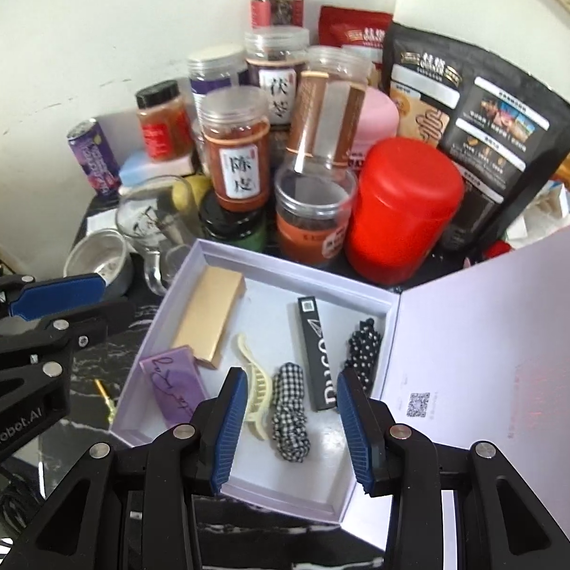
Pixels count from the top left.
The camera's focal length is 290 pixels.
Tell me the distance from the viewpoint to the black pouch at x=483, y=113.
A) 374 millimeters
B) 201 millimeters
B

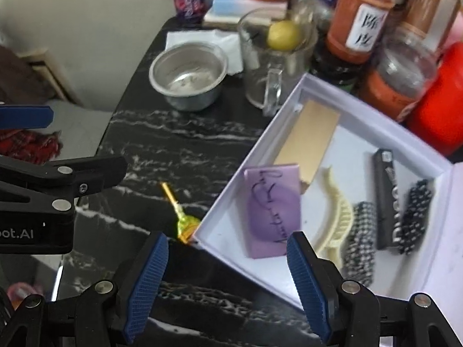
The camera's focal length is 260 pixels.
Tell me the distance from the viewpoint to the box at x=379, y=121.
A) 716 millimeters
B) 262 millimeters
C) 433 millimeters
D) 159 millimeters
B

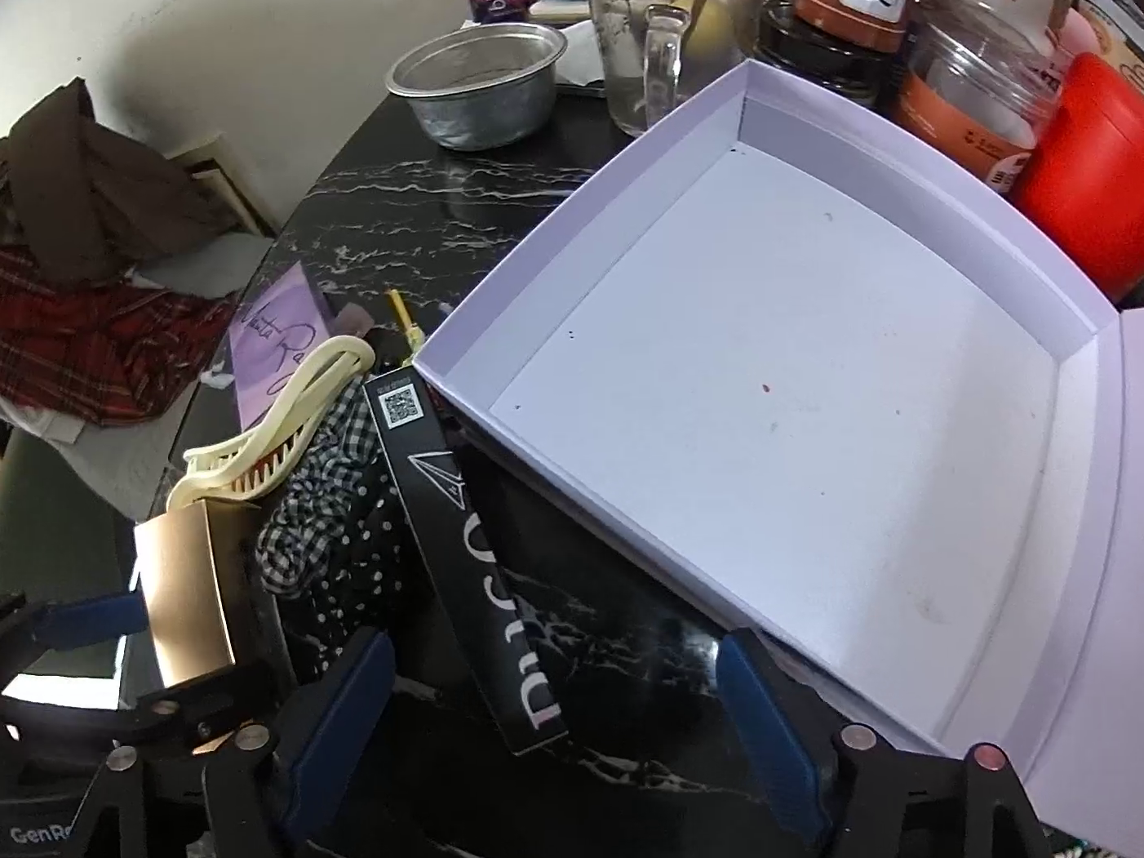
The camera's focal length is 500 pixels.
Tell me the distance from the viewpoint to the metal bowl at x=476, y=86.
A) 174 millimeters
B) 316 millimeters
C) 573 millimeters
A

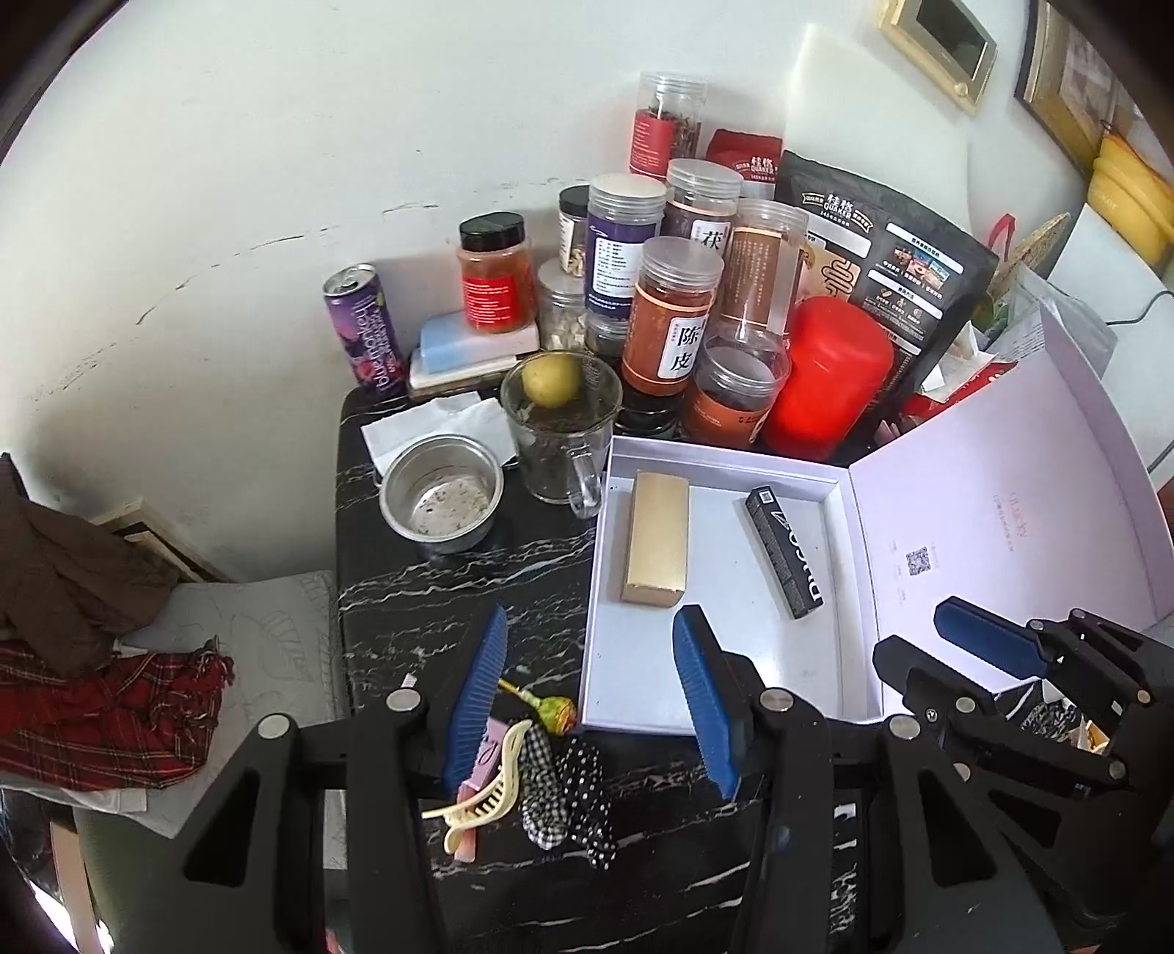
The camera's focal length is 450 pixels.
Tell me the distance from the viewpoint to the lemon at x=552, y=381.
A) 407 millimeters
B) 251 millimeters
A

